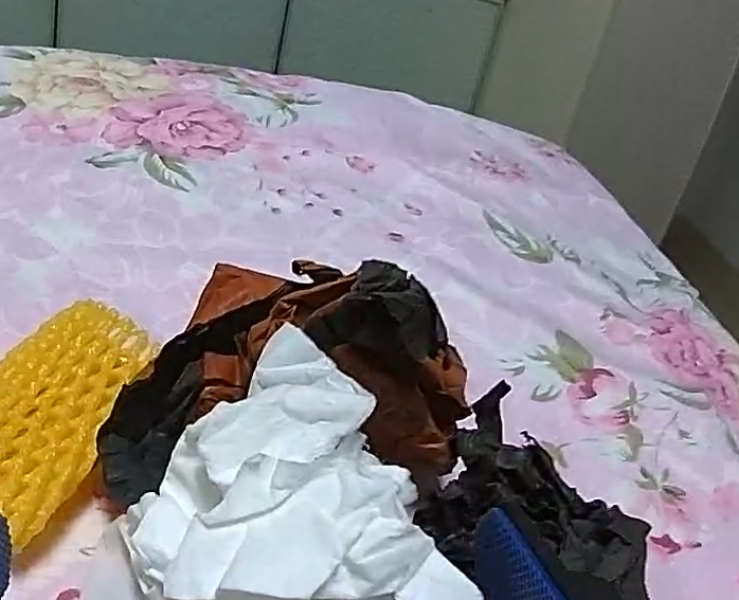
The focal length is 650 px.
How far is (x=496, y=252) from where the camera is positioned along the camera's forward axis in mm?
315

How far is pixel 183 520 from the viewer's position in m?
0.110

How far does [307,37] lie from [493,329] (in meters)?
0.875

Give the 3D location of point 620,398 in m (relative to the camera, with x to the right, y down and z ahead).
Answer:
(0.103, 0.037, 0.248)

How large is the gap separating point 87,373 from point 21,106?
0.229 meters

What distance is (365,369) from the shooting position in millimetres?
145

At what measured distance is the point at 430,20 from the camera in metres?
1.046

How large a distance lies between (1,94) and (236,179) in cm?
15.5

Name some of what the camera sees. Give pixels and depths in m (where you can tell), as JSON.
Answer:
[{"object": "crumpled white tissue", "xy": [303, 591], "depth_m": 0.093}, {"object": "yellow foam net", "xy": [22, 426]}]

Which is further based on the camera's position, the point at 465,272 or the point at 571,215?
the point at 571,215

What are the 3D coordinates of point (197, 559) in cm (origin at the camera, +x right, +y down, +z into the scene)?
(-2.7, 4.2, 9.8)

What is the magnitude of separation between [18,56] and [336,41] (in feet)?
2.419

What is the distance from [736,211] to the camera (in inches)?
83.42

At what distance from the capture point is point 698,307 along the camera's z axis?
0.353 metres

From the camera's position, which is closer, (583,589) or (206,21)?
(583,589)

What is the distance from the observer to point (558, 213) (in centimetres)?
39.0

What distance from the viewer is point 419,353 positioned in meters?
0.145

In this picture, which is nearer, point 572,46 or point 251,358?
point 251,358
